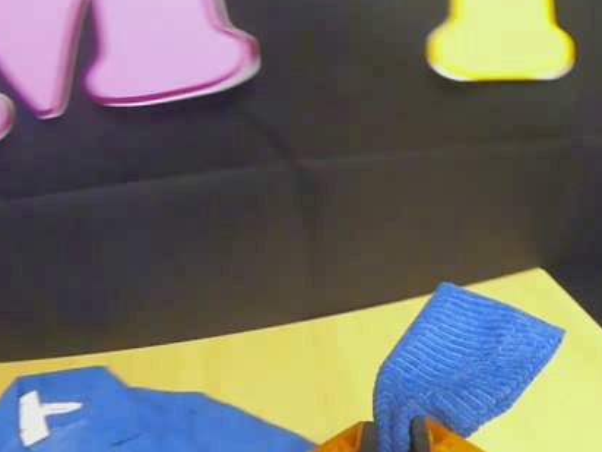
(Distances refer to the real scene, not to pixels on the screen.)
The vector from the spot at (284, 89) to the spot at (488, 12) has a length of 21 cm.
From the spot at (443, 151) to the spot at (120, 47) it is 33 cm.
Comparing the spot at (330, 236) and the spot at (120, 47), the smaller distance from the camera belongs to the spot at (120, 47).
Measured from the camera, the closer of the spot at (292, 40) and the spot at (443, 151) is the spot at (292, 40).
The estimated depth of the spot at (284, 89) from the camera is 40 cm.
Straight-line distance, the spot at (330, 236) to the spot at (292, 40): 24 cm.
